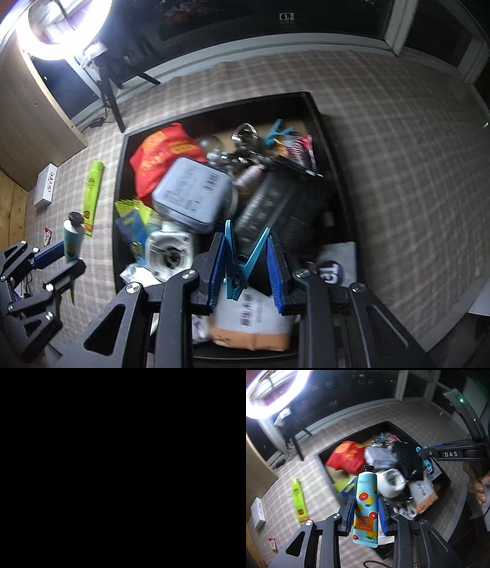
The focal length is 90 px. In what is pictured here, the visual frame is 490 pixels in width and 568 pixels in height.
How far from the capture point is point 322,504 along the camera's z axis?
0.776 feet

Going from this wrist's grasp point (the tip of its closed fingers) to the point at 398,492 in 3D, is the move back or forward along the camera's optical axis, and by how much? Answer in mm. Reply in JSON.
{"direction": "forward", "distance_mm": 61}

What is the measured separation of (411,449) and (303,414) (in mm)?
507

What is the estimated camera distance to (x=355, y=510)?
108 millimetres

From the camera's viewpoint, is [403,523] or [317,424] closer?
[403,523]

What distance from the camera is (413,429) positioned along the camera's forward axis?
39.9cm

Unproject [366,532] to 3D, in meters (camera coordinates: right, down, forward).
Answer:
(-0.001, 0.071, 0.095)

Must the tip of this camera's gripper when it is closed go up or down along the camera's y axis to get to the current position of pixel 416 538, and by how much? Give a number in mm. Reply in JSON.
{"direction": "down", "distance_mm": 23}

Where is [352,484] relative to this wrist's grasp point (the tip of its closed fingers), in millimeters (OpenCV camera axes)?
(-33, -8, 82)

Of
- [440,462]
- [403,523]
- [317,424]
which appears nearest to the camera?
[403,523]

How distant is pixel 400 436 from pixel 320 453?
0.969 feet

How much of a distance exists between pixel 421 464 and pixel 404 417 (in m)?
0.378

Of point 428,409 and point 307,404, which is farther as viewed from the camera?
point 428,409

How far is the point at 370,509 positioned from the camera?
104 mm

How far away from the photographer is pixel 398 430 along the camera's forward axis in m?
0.327

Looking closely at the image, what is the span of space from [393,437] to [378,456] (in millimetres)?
184

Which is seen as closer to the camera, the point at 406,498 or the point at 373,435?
the point at 406,498

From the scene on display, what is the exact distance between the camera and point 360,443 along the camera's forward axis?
0.329 metres

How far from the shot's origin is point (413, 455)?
256 mm

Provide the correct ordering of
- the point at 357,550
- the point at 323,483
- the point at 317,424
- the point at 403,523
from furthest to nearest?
1. the point at 317,424
2. the point at 323,483
3. the point at 357,550
4. the point at 403,523

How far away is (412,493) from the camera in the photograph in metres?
0.213

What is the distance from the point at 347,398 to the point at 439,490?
64.2 centimetres

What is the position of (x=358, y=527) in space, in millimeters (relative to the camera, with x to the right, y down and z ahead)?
(-10, 66, 99)

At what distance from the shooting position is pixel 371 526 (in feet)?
0.320

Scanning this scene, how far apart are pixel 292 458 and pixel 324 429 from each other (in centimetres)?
19.4

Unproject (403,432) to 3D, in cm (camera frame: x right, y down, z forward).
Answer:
(13.8, -15.4, 31.9)

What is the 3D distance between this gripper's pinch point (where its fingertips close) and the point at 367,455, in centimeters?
12.2
